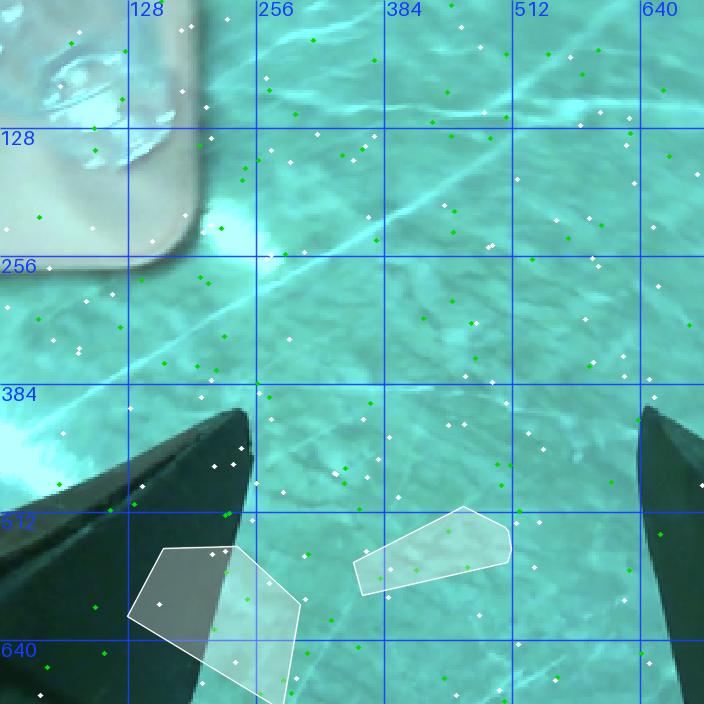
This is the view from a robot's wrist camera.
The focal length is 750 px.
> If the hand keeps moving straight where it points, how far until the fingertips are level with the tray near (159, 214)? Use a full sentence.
The forward distance from the fingertips along the gripper's axis to the tray near (159, 214) is 191 mm.
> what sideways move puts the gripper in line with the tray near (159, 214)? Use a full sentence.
I need to move sideways to line up with the tray near (159, 214), and the move is 143 mm left.
